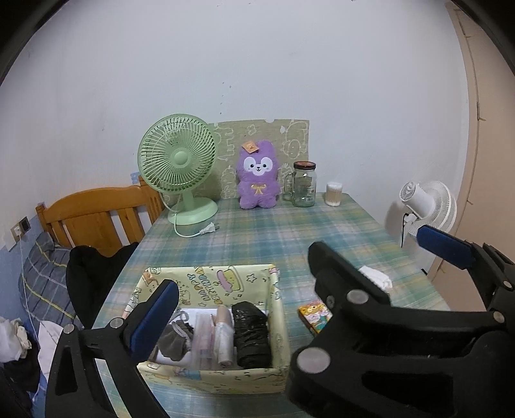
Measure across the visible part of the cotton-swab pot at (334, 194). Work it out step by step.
Real size ≈ 8.3 cm
Edges: (332, 206), (334, 181)
Size in pixels = √((334 - 332)² + (206 - 181)²) = 25 px
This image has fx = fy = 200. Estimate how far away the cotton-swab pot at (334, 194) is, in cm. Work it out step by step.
Distance from the camera = focal length × real size / size in pixels = 200 × 8.3 / 25 = 66.4 cm
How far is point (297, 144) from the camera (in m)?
0.650
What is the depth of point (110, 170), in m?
0.613
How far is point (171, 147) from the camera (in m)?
0.428
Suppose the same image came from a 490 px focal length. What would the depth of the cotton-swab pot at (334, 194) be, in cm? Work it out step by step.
Distance from the camera = focal length × real size / size in pixels = 490 × 8.3 / 25 = 162.7 cm
